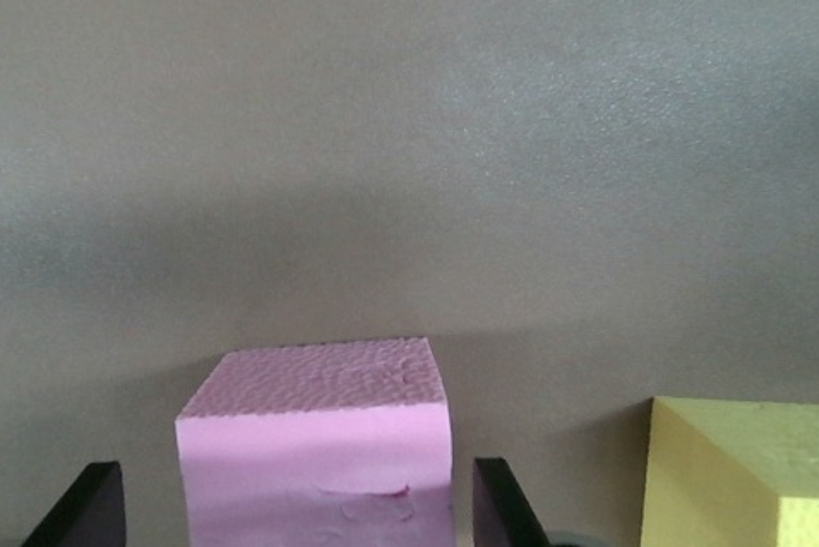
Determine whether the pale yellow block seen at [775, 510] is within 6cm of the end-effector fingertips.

No

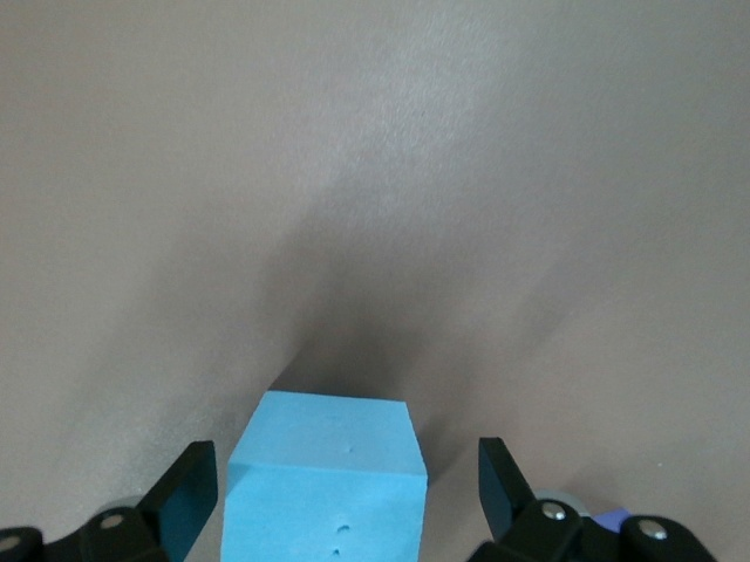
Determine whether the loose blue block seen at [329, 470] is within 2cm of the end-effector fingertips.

No

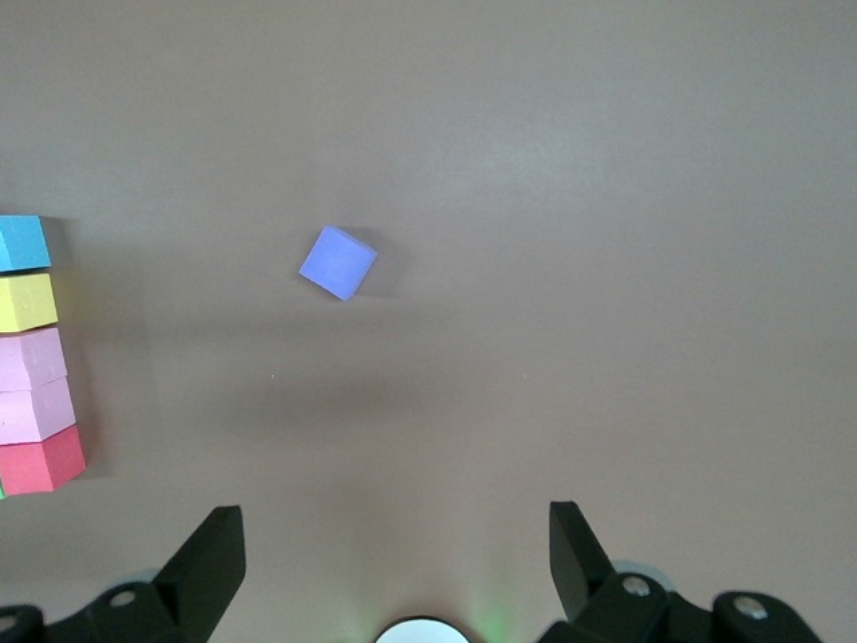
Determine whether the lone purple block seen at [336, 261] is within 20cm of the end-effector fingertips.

No

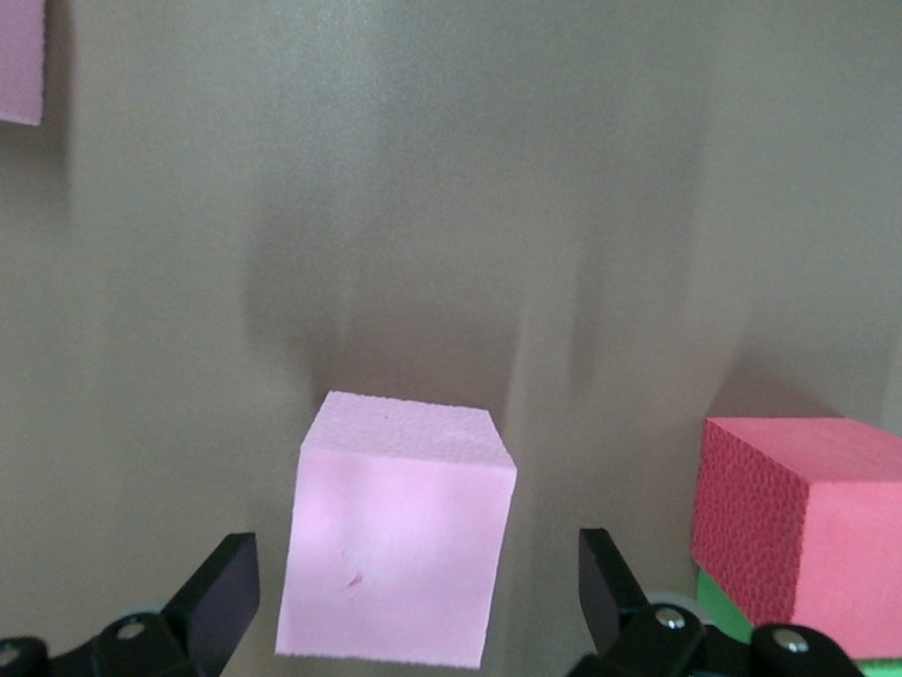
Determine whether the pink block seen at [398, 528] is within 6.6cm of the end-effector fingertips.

Yes

